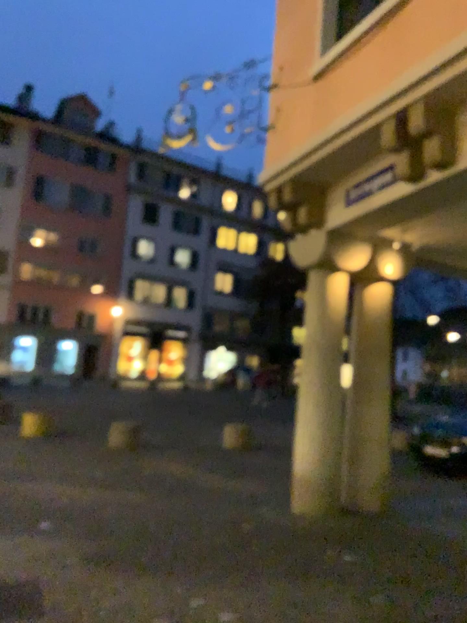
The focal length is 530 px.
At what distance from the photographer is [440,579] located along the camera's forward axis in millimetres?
3865

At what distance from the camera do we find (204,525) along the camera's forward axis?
4543 millimetres

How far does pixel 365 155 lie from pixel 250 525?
11.3 ft

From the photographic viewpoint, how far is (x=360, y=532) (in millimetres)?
4926

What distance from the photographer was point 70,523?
4.39 meters

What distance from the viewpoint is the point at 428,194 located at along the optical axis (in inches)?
173

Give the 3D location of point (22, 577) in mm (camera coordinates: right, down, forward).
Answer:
(-1322, 1706, 3328)

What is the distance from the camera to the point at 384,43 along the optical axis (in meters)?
4.33

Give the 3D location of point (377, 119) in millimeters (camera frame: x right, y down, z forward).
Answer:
(1146, -1471, 4207)

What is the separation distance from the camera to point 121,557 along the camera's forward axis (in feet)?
12.1

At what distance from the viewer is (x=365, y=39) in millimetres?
4594

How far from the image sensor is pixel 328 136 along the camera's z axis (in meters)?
4.92

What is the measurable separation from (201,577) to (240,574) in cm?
27

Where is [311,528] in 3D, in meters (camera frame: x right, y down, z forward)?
(0.73, 2.06, 4.89)
